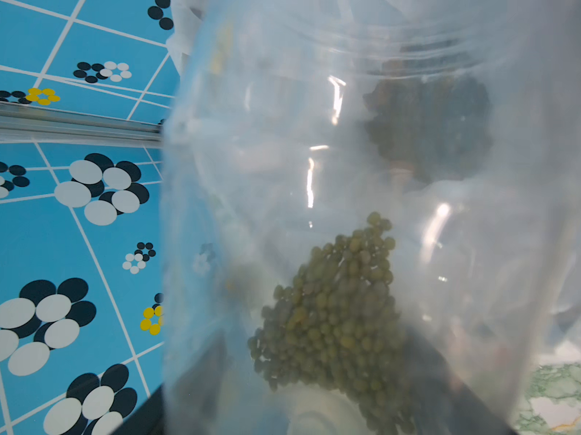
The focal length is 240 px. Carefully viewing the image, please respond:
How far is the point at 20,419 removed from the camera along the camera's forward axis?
32.4cm

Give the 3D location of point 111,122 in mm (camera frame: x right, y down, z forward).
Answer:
(-348, -176, 496)

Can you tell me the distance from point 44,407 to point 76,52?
447 mm

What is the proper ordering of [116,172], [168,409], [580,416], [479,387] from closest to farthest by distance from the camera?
[168,409] < [479,387] < [580,416] < [116,172]

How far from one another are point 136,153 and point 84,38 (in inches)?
7.92

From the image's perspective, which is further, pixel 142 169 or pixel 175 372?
pixel 142 169

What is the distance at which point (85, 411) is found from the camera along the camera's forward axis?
1.196 ft

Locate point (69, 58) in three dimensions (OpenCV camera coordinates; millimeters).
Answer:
(-324, -220, 374)

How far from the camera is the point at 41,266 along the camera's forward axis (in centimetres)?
37.4

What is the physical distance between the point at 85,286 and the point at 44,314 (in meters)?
0.051

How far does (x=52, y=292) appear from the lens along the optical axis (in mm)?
375

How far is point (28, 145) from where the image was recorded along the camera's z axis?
399 mm

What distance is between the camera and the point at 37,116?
1.344ft

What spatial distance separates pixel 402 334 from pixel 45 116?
588 millimetres

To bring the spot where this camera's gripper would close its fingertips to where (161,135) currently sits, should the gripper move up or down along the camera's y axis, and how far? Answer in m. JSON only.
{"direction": "up", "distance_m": 0.225}

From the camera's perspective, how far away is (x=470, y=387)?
259 mm

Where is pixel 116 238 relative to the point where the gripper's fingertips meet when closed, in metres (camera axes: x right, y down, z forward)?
(-0.310, -0.013, 0.356)

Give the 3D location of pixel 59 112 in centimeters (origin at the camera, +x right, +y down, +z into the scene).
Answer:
(-38.9, -16.7, 43.4)

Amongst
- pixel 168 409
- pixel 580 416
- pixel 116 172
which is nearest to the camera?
pixel 168 409

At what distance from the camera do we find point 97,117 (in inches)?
18.91

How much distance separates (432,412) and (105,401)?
468 mm

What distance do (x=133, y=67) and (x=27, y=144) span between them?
19.2cm

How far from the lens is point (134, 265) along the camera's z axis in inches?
18.15

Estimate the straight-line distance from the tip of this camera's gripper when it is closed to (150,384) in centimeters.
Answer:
45.2

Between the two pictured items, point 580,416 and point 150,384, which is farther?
point 150,384

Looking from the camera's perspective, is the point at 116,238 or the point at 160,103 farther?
the point at 160,103

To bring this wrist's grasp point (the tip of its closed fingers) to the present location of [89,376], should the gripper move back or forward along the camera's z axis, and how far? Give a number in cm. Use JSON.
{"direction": "forward", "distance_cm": 27.9}
